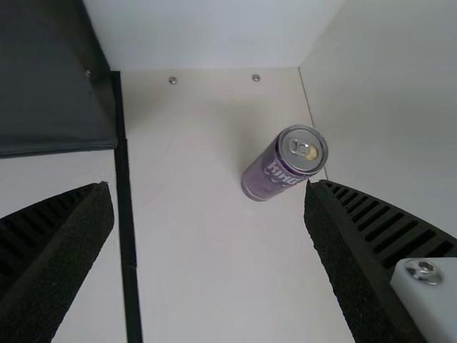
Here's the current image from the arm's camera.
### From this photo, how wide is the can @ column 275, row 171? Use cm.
Approx. 5.1 cm.

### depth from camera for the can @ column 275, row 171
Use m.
Approx. 0.299 m.

